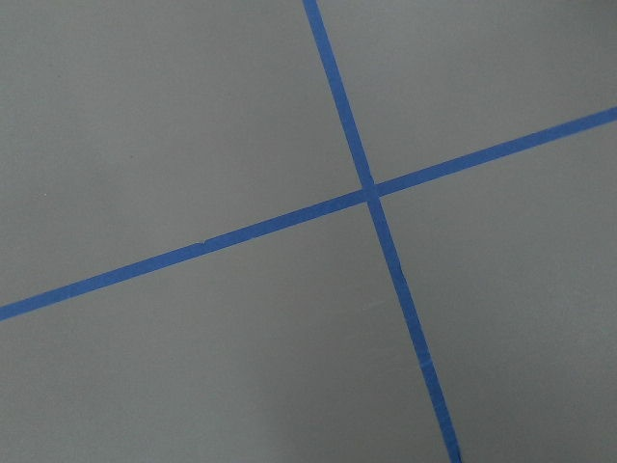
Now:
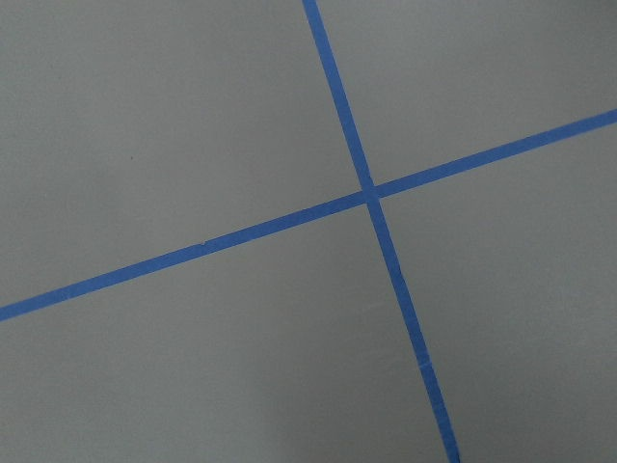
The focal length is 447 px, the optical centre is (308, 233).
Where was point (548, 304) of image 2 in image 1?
[548, 302]
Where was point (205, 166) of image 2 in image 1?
[205, 165]
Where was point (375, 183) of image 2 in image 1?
[375, 182]
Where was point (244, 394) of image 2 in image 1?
[244, 394]
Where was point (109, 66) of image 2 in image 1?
[108, 64]
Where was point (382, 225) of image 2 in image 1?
[382, 223]
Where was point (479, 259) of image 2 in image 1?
[480, 258]
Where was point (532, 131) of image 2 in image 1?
[532, 129]
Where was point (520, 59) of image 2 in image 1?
[519, 57]
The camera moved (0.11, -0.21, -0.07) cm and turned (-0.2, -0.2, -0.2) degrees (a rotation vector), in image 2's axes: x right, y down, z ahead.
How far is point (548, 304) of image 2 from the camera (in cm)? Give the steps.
Match in image 1: (548, 302)
Lens distortion: small
With the camera's turn undone = (548, 302) rotated by (0.2, 0.2, 0.2) degrees = (550, 301)
Parallax in y = 301 - 304 = -3 px, too small to triangulate
Depth by eye ≈ 34.7 cm
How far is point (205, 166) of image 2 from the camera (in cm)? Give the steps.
Match in image 1: (205, 165)
Lens distortion: small
With the camera's turn undone = (205, 165) rotated by (0.2, 0.2, 0.2) degrees = (207, 163)
Parallax in y = 163 - 166 = -3 px, too small to triangulate
Depth by eye ≈ 34.2 cm
